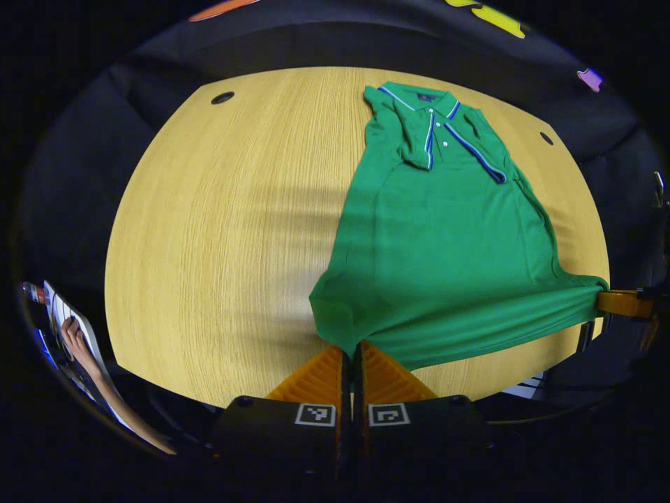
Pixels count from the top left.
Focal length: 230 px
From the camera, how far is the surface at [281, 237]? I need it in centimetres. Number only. 23.7
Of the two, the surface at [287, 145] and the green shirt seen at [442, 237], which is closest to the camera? green shirt seen at [442, 237]
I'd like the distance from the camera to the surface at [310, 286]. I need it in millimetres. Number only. 225
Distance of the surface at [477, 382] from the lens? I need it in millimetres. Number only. 188
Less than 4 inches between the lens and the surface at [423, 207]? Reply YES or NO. NO
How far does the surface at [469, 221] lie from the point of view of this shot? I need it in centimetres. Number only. 23.9
